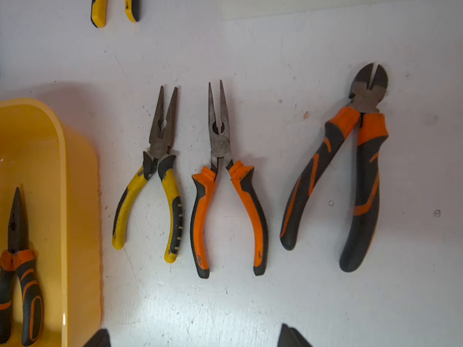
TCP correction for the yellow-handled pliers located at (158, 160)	4.6 cm to the left, then 1.3 cm up
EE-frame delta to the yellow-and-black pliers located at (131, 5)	7.6 cm to the left, then 14.7 cm up, then 25.6 cm forward
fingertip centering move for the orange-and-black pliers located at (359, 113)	12.8 cm to the right, then 6.0 cm up
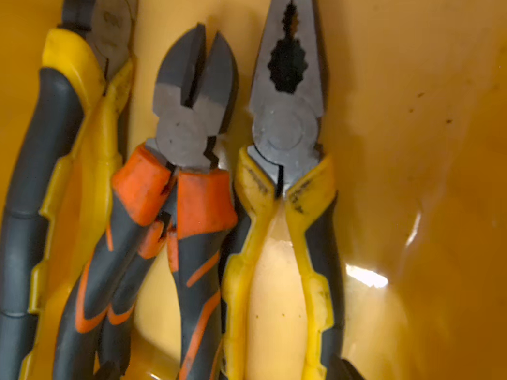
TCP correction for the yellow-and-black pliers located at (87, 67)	5.1 cm to the left, then 7.4 cm up
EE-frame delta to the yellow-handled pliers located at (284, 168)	1.7 cm to the right, then 4.6 cm up, then 3.8 cm forward
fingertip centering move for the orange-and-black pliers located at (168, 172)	2.3 cm to the left, then 4.3 cm up
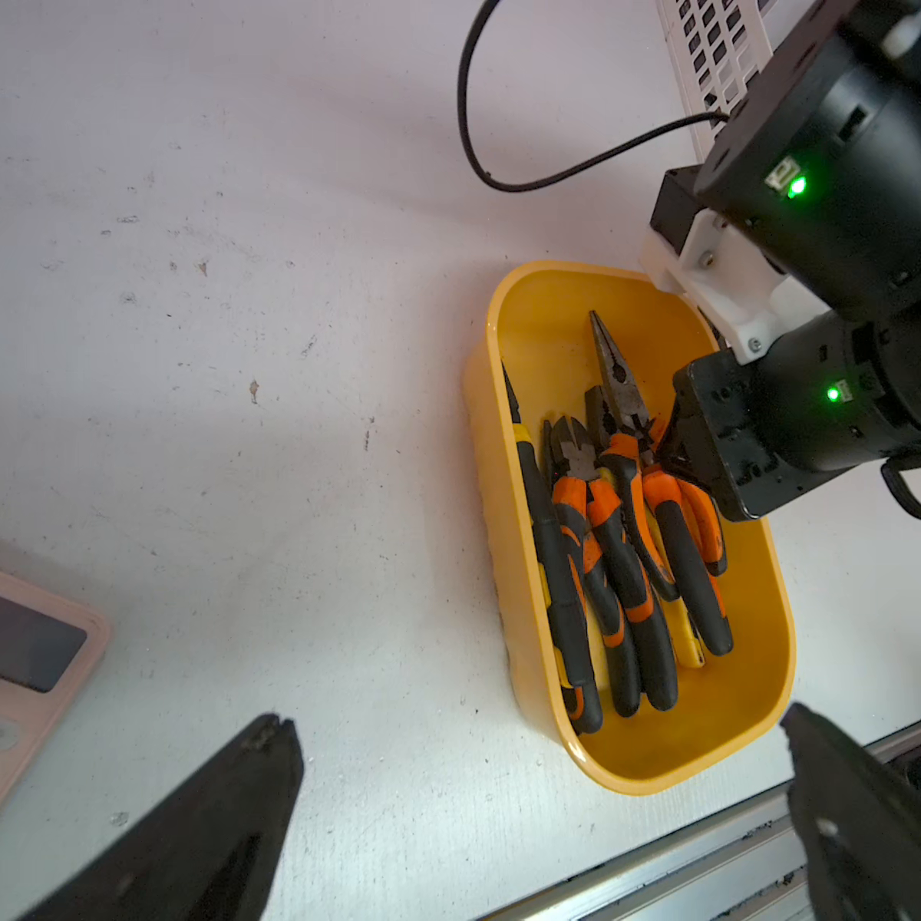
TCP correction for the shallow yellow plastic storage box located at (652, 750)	5.8 cm to the right, then 14.6 cm down
